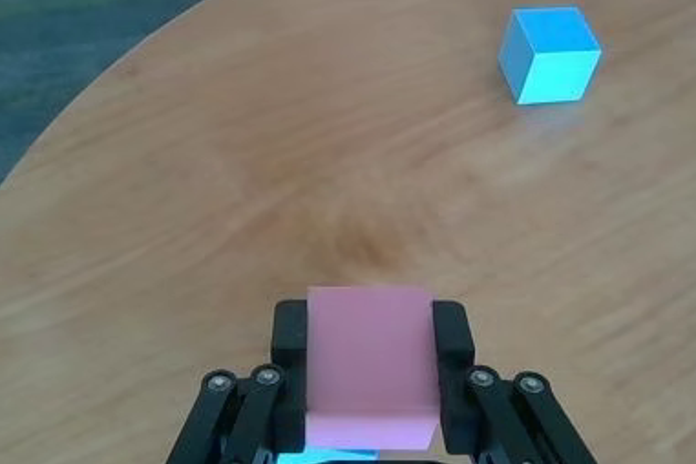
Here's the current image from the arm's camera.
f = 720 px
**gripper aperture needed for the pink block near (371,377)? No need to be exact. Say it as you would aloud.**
Three centimetres.

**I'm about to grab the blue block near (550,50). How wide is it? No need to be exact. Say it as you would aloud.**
Four centimetres.

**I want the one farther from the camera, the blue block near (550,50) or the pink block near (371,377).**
The blue block.

